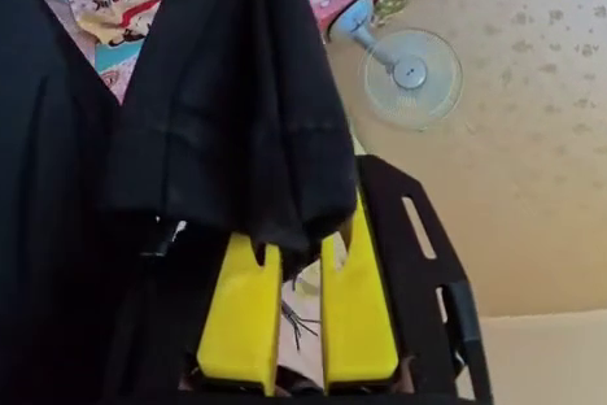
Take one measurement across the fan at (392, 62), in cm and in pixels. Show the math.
True size ≈ 39.0 cm
Edges: (363, 81), (436, 36)
Size in pixels = sqrt((436 - 363)^2 + (81 - 36)^2) = 86 px
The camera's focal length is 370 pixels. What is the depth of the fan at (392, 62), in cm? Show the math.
Distance = focal length * true size / size in pixels = 370 * 39.0 / 86 = 167.8 cm
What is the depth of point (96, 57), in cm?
67.5
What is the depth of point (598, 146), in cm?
150.0
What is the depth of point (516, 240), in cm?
217.7
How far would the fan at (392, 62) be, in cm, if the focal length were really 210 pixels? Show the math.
Distance = focal length * true size / size in pixels = 210 * 39.0 / 86 = 95.2 cm
